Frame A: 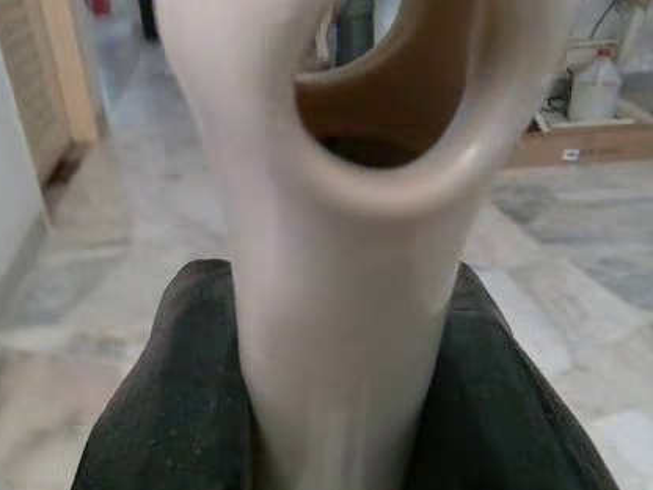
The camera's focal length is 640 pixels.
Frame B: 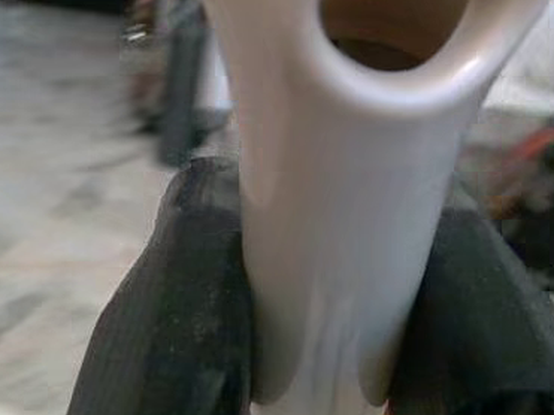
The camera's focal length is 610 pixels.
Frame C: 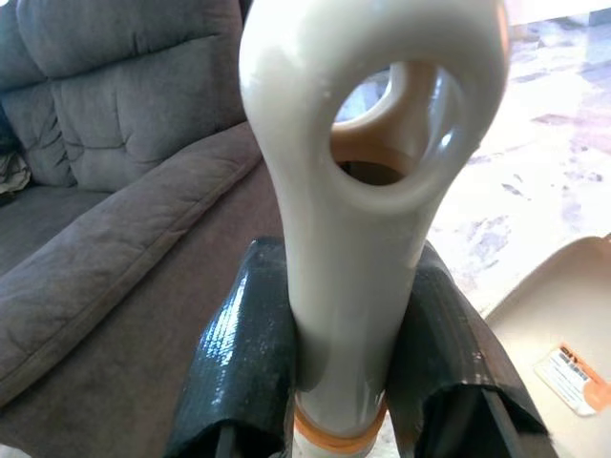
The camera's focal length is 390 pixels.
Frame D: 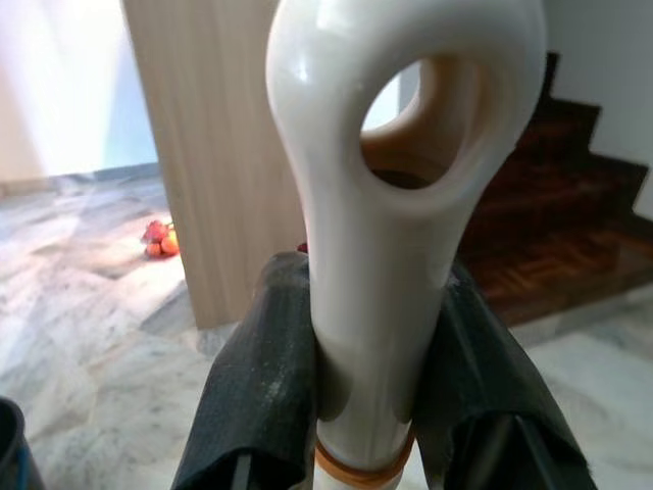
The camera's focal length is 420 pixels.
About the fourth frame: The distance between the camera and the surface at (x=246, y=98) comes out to 106 centimetres.
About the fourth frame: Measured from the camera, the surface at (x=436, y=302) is 6 centimetres away.
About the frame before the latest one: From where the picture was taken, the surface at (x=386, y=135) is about 6 centimetres away.
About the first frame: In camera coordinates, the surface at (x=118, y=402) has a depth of 8 centimetres.
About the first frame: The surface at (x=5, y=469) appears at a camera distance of 102 centimetres.
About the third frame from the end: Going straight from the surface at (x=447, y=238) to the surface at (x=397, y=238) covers 2 centimetres.
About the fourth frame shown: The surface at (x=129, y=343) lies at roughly 127 centimetres from the camera.
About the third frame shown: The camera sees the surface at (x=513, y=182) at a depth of 128 centimetres.
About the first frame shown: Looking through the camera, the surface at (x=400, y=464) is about 7 centimetres away.
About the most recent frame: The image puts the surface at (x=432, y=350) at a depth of 7 centimetres.
